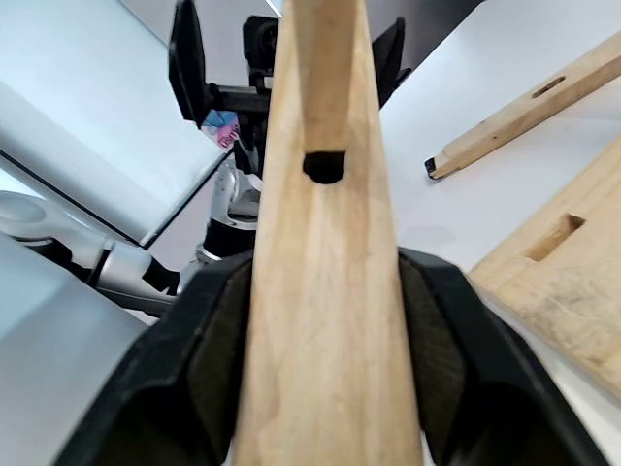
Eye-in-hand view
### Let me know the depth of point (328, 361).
6.8cm.

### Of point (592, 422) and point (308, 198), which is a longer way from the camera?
Point (592, 422).

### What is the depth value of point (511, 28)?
46.4cm.

